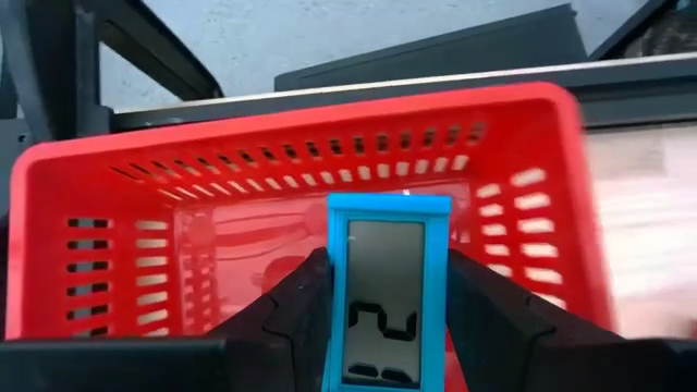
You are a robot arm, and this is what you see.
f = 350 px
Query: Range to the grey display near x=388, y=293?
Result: The grey display near x=388, y=293 sits about 0.093 m away.
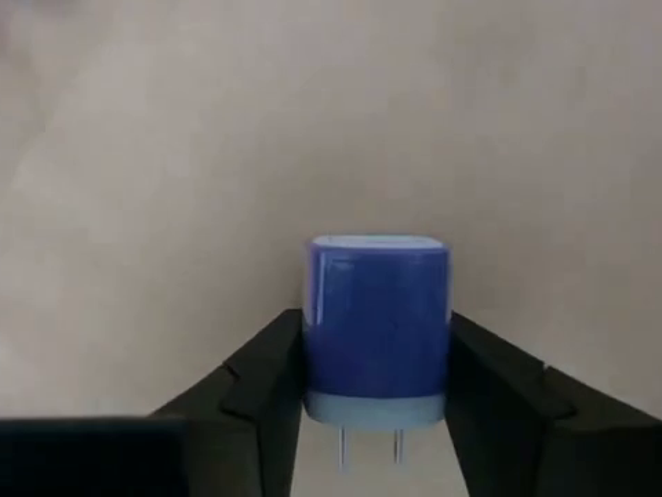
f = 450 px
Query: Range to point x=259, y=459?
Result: Point x=259, y=459 sits about 0.061 m away.
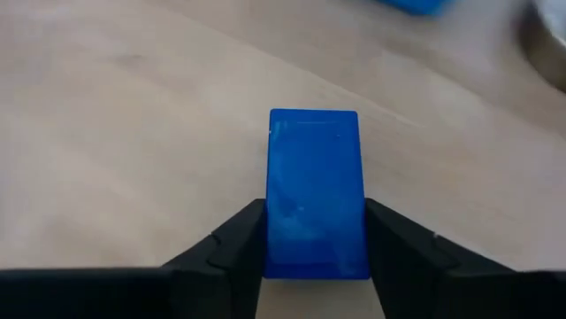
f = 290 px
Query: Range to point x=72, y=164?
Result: Point x=72, y=164 sits about 0.132 m away.
